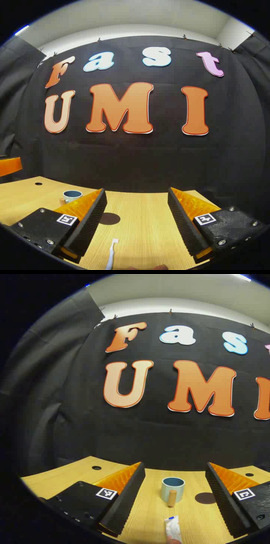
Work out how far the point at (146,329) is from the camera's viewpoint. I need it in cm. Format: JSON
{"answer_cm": 68.6}
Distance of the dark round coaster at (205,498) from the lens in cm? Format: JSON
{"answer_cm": 26.8}
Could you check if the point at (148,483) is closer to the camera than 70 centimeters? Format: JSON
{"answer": true}
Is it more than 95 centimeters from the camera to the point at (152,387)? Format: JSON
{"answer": false}
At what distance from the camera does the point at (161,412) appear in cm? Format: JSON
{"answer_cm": 62.0}
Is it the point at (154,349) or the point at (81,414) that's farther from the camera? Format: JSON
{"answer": "point at (81,414)"}
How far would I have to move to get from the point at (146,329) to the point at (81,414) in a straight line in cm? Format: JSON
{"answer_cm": 79.5}
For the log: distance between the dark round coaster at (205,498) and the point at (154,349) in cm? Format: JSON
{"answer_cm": 89.4}
